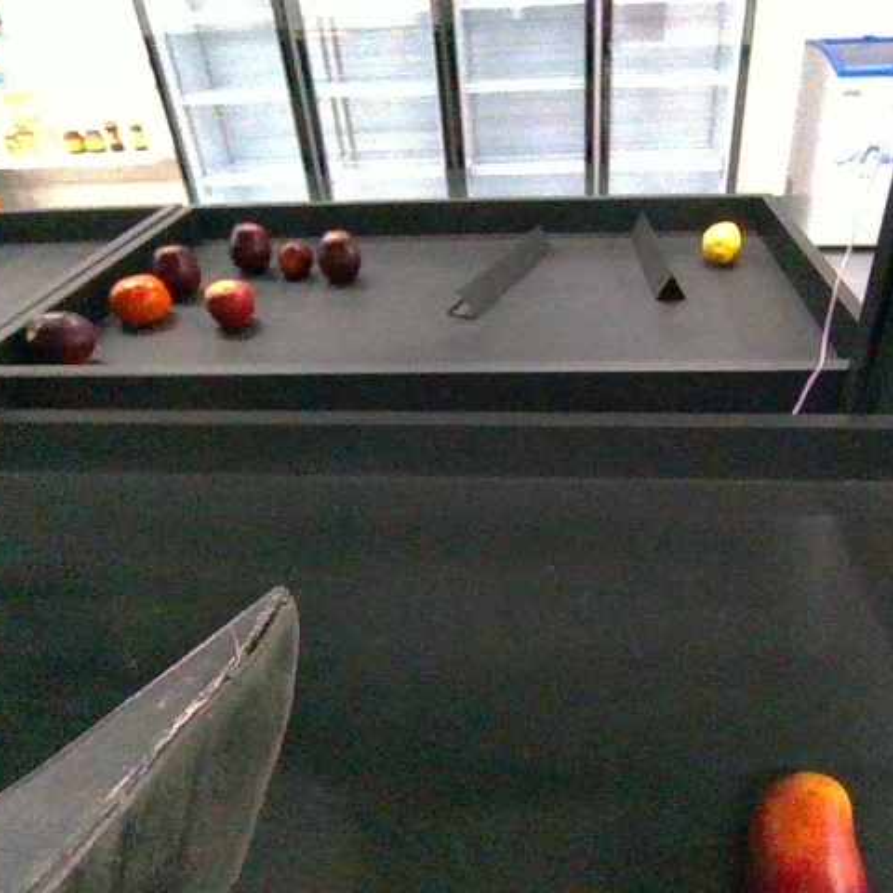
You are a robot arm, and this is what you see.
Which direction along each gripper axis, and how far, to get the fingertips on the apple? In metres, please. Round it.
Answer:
0.15 meters right, 0.33 meters down, 0.18 meters forward
